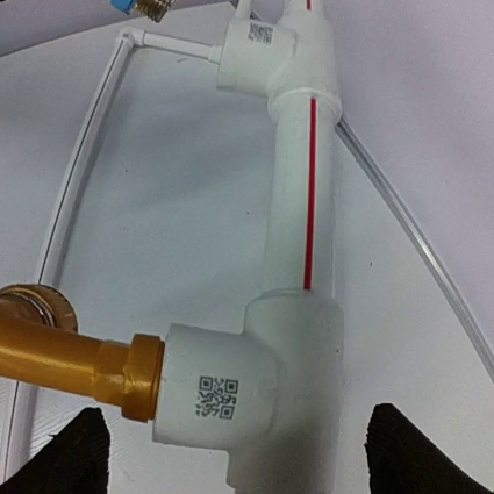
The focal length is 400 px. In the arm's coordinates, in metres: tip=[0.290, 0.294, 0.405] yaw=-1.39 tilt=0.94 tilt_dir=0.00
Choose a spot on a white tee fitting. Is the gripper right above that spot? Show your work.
White tee fitting: at (259, 398)
Going straight down, the gripper lands at: (243, 425)
Offset right in the image ≈ 0.004 m
Offset up in the image ≈ 0.007 m
Image right, in the arm's axes = (cos(yaw), sin(yaw)) = (cos(-1.39), sin(-1.39)) = (0.180, -0.984)
Image up, in the arm's axes = (-sin(yaw), cos(yaw)) = (0.984, 0.180)
Move = offset right * image right + offset up * image up = 0.004 * (0.180, -0.984) + 0.007 * (0.984, 0.180) = (0.008, -0.003) m
Goal = tip + move = (0.290, 0.294) + (0.008, -0.003) = (0.298, 0.291) m
Distance to move = sqrt(0.008^2 + (-0.003)^2) = 0.009 m
Lined up (within 0.02 m)? 0.009 < 0.02, so yes
